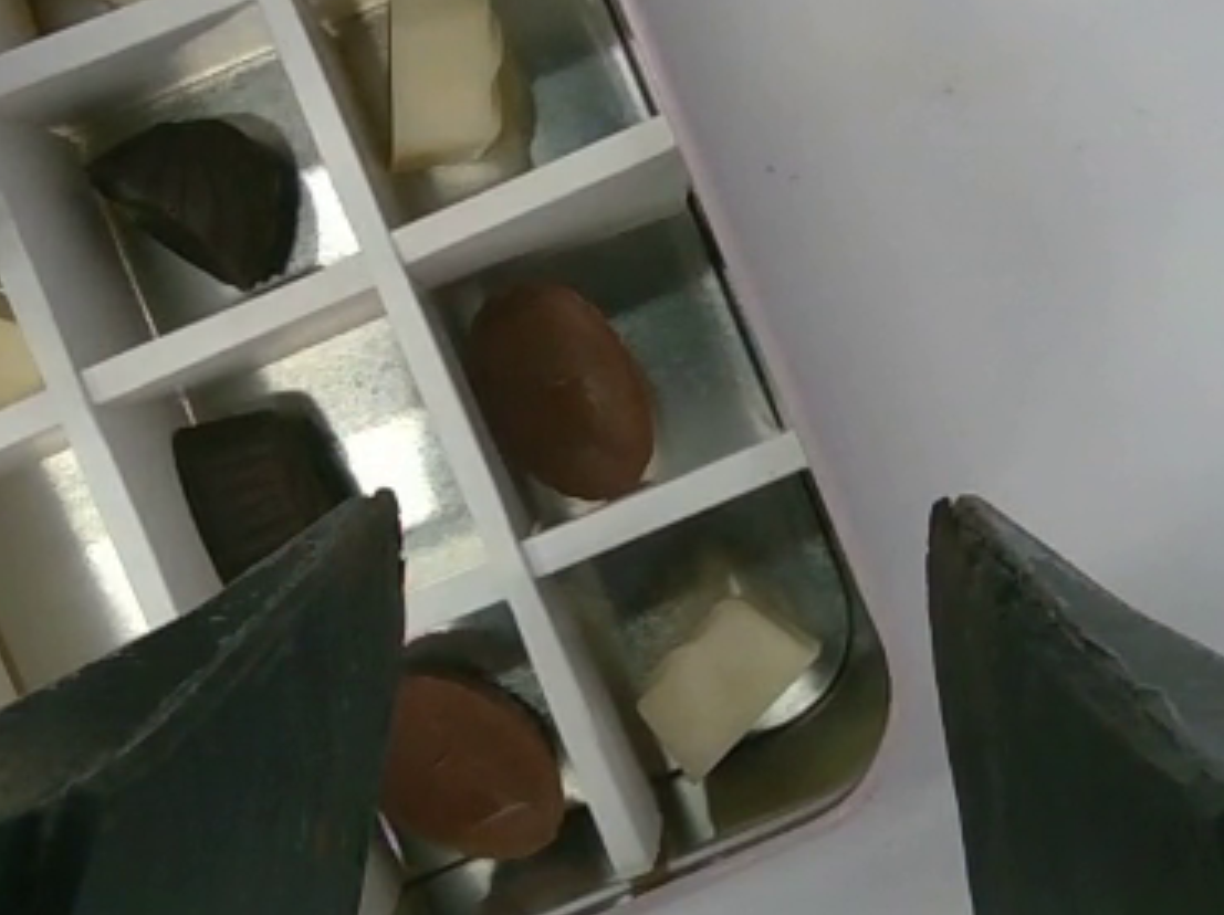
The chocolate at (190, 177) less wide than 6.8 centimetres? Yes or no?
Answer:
Yes
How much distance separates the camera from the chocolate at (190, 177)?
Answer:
Roughly 21.3 centimetres
